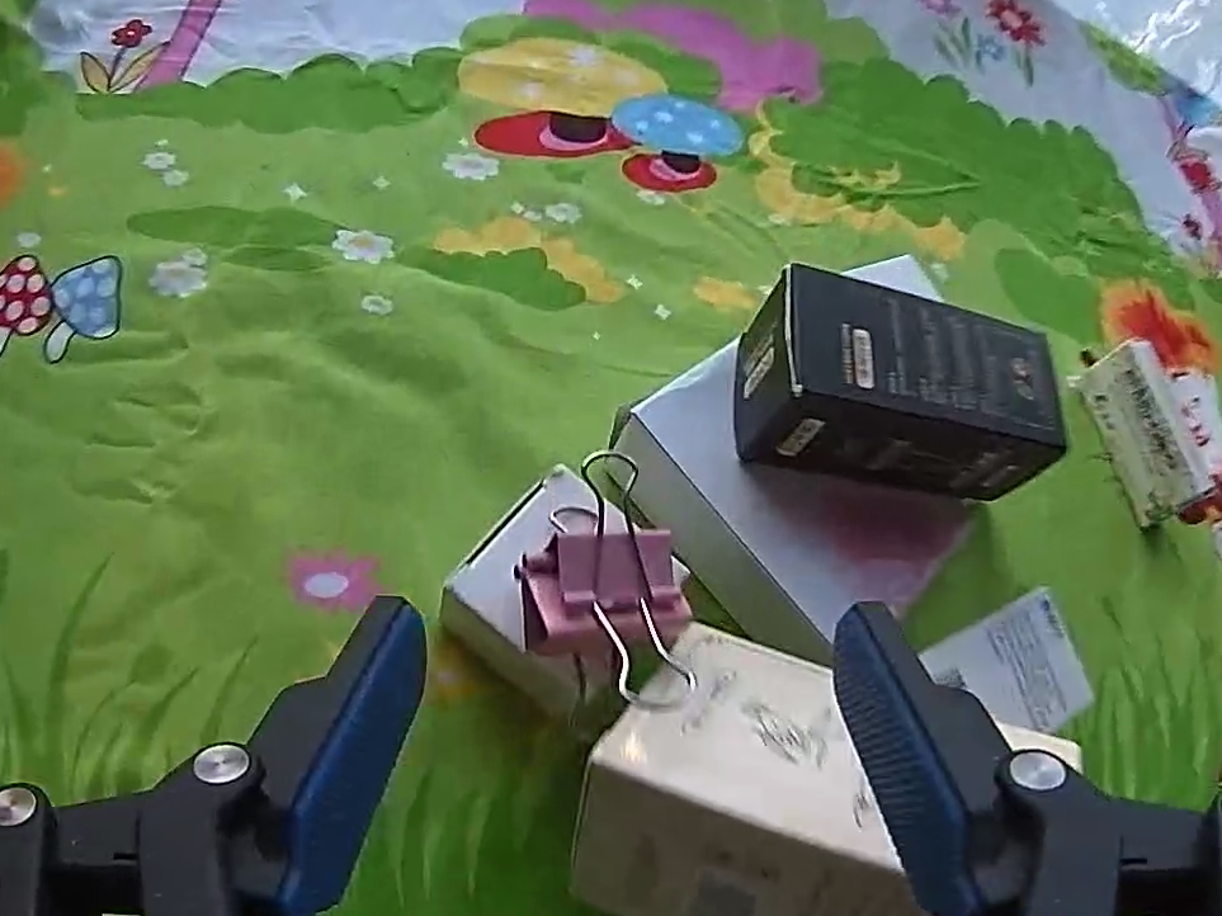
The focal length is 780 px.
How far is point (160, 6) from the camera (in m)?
0.275
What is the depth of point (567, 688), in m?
0.164
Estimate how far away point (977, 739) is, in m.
0.078
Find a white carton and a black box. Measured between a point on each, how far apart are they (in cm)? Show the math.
White carton: pixel (783, 549), depth ≈ 19.2 cm
Black box: pixel (876, 383), depth ≈ 17.6 cm
Offset in the image plane ≈ 4.5 cm
Depth offset = 19.2 - 17.6 = 1.6 cm
Distance = √(offset in the image plane² + depth offset²) = √(4.5² + 1.6²) = 4.8 cm
